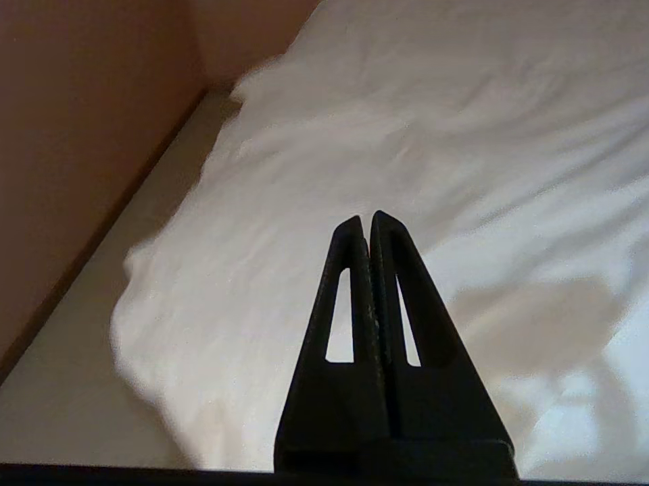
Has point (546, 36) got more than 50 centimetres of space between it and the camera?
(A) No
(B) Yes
B
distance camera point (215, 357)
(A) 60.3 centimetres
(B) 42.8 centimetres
B
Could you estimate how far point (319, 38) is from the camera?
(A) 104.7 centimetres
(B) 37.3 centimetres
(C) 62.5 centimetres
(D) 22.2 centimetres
A
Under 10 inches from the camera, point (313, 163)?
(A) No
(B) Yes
A
